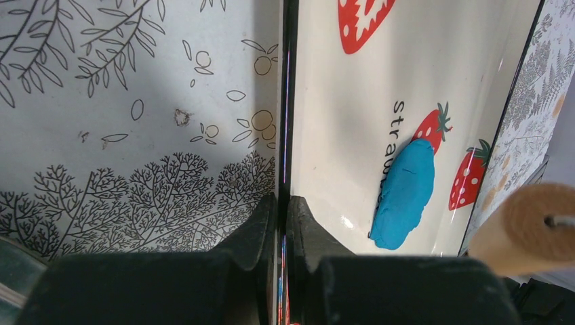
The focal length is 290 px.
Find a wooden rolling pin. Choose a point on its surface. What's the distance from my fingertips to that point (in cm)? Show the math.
Where the fingertips would meet: pixel (284, 202), depth ≈ 14.9 cm
Wooden rolling pin: pixel (521, 243), depth ≈ 10.4 cm
Ahead = object depth - fingertip depth = 10.4 - 14.9 = -4.5 cm
Right of the fingertips ≈ 8.6 cm
Down from the fingertips ≈ 0.9 cm
Distance = √(ahead² + right² + down²) = √((-4.5)² + 8.6² + 0.9²) = 9.7 cm
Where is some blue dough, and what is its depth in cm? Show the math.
Pixel: (408, 184)
Edge pixels: (381, 248), (428, 141)
Apparent size = √((428 - 381)² + (248 - 141)²) = 117 px
Actual size ≈ 9.4 cm
Depth = focal length × actual size / apparent size = 290 × 9.4 / 117 = 23.3 cm
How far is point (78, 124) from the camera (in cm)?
9.3
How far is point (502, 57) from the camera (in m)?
0.26
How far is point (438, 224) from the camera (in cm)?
31.0
